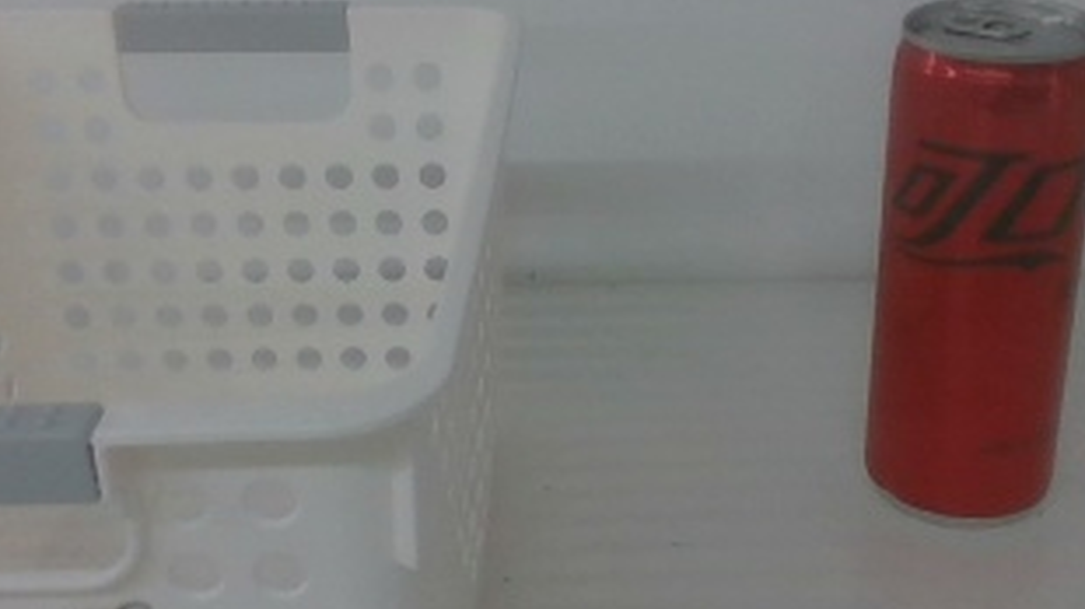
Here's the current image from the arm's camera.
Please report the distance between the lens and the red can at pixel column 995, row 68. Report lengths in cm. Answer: 40.2 cm
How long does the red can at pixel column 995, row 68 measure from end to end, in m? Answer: 0.149 m
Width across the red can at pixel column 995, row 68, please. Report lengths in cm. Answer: 5.4 cm
